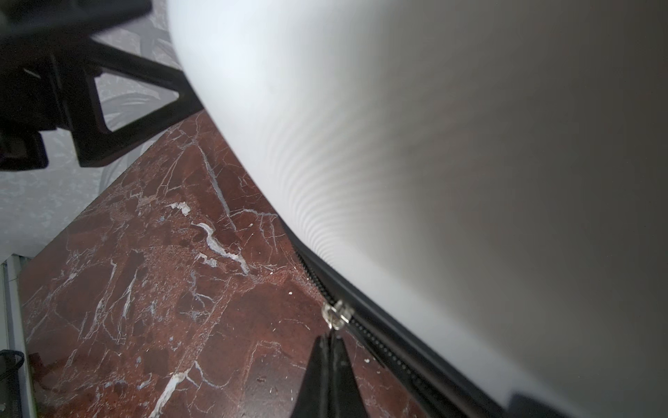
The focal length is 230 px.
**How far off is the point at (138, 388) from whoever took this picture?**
Roughly 22.3cm.

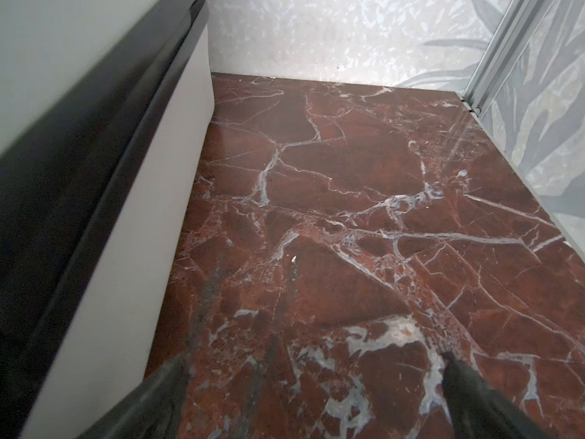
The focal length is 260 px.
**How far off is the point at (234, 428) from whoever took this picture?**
Roughly 13.4cm.

